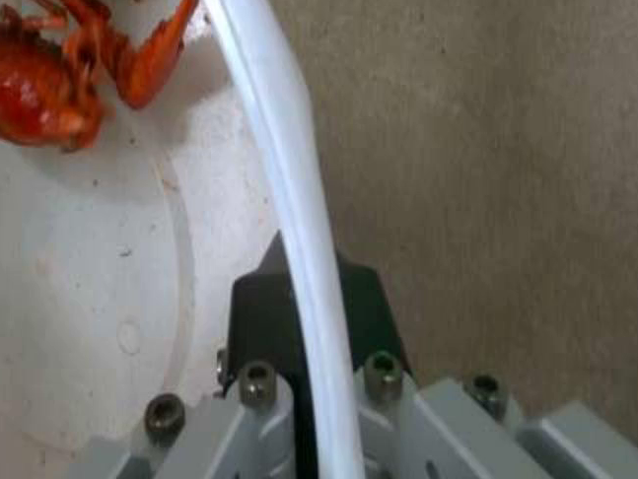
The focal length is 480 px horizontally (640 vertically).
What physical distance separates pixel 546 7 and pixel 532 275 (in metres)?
0.283

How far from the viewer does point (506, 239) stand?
29.41 inches

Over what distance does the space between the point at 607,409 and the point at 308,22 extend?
24.19 inches

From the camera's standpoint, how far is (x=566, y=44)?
660 millimetres

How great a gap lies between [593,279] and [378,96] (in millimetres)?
359

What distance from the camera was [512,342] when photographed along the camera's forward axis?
0.785 m

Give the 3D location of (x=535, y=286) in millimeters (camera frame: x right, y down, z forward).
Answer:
(317, 51, 752)

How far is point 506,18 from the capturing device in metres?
0.671

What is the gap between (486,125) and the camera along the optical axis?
71.4cm

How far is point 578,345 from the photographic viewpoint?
75.6 centimetres

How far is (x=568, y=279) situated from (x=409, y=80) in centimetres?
31.2

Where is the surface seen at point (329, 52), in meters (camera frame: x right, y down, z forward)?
(0.016, -0.218, 0.750)

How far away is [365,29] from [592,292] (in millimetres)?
429

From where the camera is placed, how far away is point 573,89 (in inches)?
26.40

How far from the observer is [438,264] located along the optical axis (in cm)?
78.9

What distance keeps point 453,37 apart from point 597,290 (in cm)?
33.6

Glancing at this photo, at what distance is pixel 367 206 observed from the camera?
0.799 meters

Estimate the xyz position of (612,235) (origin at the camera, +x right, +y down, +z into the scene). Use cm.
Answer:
(39.7, -0.5, 70.6)
